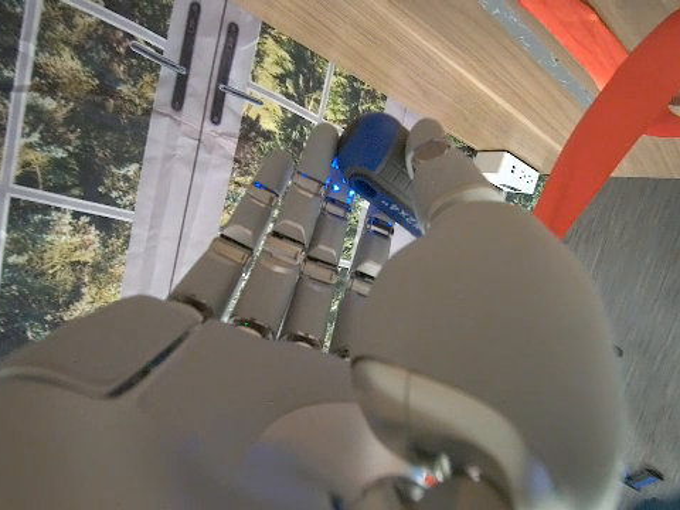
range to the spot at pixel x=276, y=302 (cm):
10.9
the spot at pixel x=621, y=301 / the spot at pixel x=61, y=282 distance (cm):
194.0
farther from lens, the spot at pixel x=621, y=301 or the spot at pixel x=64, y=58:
spot at pixel x=621, y=301
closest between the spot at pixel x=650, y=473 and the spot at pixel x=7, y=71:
spot at pixel x=7, y=71
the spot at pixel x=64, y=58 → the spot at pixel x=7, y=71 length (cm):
5.1
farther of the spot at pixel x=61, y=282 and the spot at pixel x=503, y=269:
spot at pixel x=61, y=282
